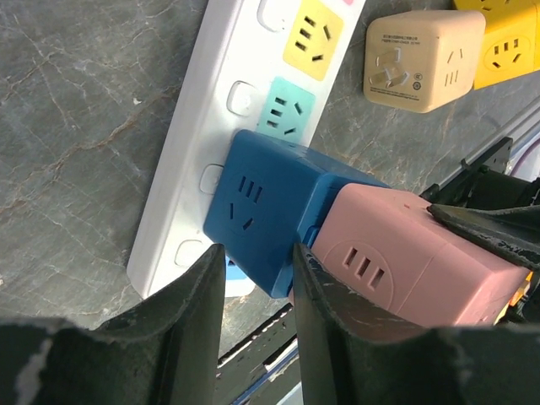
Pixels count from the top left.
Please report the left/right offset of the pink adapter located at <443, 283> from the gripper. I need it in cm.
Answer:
5.7 right
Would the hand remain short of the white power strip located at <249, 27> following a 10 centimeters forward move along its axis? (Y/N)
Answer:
N.
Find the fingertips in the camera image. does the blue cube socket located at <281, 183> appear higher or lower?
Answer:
Higher.
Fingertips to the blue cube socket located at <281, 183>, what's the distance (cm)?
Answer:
2.9
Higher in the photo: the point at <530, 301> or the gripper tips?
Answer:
The gripper tips.
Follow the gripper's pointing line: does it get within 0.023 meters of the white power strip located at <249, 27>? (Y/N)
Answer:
N.
